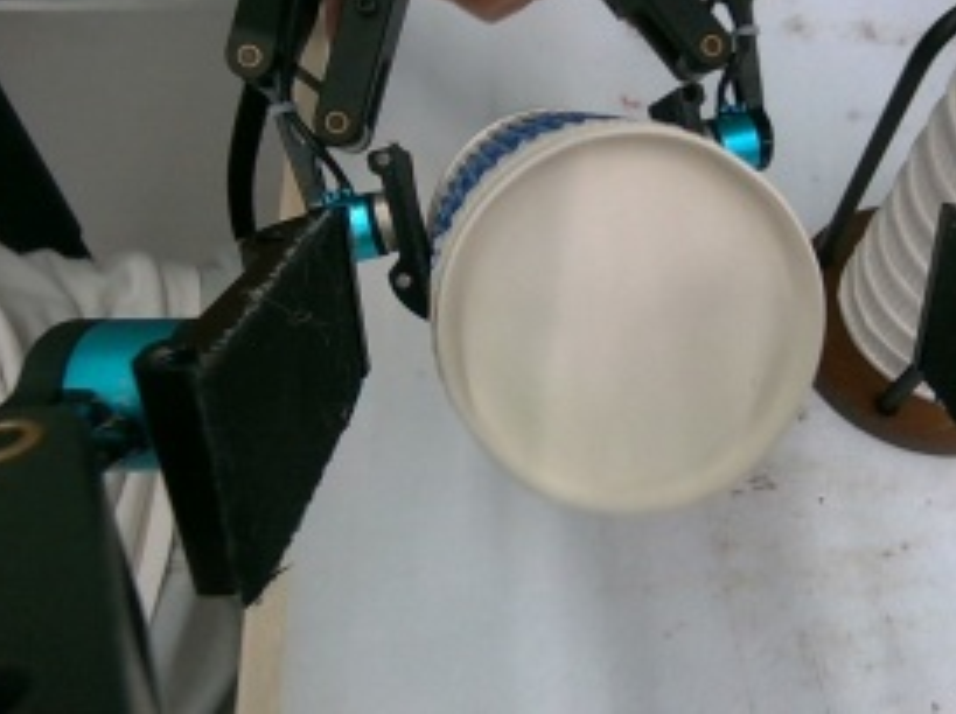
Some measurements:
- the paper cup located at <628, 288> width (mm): 63
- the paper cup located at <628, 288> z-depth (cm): 12.5
